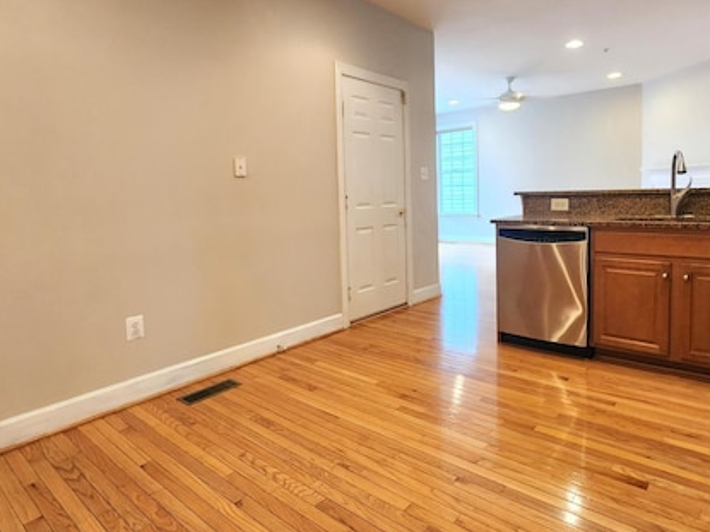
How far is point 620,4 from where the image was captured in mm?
3651

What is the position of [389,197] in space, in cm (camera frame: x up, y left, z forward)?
(61, -32, 405)

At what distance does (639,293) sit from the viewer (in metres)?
2.65

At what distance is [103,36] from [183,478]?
6.81 ft

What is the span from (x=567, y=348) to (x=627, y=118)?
18.6ft

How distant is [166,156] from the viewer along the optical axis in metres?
2.61

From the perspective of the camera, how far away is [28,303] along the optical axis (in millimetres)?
2249

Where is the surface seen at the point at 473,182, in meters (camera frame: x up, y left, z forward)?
(1.64, -2.30, 8.81)

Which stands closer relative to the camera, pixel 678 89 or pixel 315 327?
pixel 315 327

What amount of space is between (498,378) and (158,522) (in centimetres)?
179

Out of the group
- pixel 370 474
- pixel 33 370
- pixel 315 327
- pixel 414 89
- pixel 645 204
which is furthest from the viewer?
pixel 414 89

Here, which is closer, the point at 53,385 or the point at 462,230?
the point at 53,385

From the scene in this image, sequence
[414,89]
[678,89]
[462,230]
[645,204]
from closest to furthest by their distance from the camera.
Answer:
[645,204] < [414,89] < [678,89] < [462,230]

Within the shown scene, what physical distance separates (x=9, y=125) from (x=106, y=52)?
0.58 meters

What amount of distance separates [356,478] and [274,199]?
1882 millimetres

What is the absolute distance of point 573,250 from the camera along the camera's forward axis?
2809mm

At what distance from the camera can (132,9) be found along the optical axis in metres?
2.41

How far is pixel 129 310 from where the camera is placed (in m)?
2.59

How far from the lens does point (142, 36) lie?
8.07 feet

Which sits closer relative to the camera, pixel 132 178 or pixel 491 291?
pixel 132 178

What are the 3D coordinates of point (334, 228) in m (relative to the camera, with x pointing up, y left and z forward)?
(0.31, 0.14, 3.61)

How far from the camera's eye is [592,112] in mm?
7262

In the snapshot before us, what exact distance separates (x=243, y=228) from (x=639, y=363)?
99.8 inches
